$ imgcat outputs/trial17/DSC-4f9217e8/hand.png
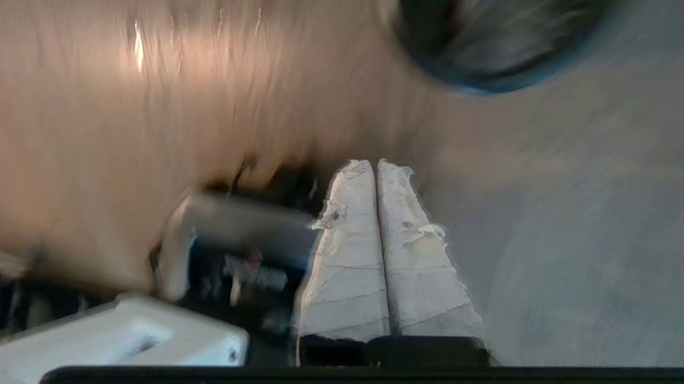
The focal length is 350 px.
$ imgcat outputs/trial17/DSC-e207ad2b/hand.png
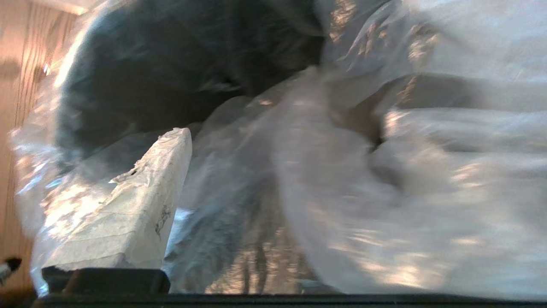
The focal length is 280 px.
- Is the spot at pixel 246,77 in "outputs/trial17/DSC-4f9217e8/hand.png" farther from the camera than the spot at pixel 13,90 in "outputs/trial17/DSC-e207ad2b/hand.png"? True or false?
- True.
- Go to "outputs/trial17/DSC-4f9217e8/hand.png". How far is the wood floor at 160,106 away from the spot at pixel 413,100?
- Around 0.632 m.
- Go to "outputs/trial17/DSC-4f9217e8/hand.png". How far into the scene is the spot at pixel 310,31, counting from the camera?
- Around 0.682 m.
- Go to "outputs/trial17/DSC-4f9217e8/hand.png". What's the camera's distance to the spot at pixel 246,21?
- Around 0.718 m.
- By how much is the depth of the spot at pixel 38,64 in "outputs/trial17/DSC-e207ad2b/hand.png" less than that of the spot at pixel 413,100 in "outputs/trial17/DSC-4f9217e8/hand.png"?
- 0.169 m.
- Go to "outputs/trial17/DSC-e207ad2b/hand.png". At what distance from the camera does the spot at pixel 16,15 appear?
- Around 0.496 m.
